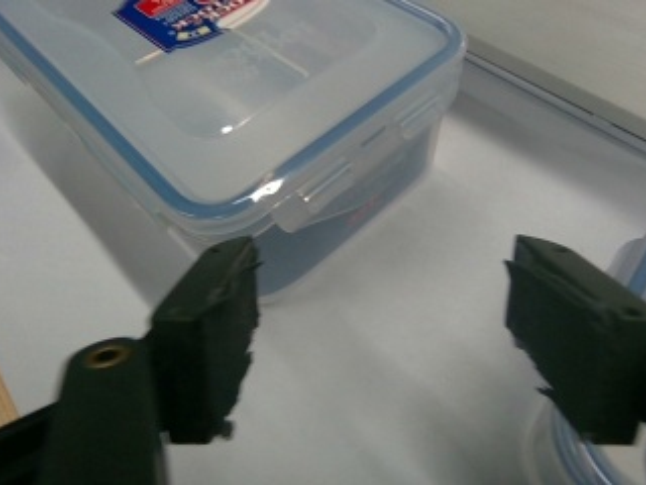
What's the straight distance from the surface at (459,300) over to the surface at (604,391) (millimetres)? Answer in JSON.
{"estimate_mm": 104}
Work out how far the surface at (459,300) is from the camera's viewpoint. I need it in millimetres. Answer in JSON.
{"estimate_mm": 171}
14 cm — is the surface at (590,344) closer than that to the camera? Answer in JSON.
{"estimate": true}
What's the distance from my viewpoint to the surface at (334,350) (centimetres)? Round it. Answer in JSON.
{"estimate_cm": 17}
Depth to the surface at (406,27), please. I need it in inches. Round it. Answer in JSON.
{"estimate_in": 6}
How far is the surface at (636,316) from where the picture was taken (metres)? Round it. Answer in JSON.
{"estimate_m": 0.07}
